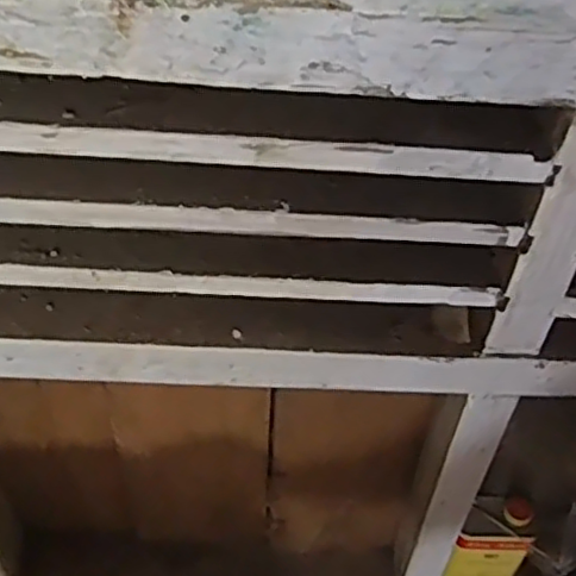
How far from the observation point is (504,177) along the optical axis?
0.572 metres

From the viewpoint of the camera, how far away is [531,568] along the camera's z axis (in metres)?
1.112

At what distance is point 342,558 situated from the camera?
114.5 centimetres

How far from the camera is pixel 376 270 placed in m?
0.655

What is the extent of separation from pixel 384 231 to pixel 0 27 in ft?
0.991

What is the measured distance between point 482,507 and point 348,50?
74.5 cm

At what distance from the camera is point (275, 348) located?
688mm

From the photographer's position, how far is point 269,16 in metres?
0.481

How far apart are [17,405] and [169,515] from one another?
0.285 metres

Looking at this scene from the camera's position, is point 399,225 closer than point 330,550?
Yes

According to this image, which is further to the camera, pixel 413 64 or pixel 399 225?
pixel 399 225

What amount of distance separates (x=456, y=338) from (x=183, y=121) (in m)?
0.327

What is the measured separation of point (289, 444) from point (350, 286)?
35.9 centimetres

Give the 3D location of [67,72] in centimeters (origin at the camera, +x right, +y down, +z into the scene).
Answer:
(-14.0, -13.6, 50.5)

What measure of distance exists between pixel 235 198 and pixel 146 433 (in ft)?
1.465

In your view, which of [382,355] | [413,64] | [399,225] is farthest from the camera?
[382,355]

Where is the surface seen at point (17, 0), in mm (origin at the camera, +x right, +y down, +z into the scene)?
(-160, -168, 477)

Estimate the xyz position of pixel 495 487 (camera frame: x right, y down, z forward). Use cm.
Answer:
(29.6, 28.3, 104.1)

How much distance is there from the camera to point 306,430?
935 mm

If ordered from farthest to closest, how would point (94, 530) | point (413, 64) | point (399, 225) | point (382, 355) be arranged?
1. point (94, 530)
2. point (382, 355)
3. point (399, 225)
4. point (413, 64)

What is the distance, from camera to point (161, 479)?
105.0cm

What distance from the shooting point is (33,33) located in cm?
49.0
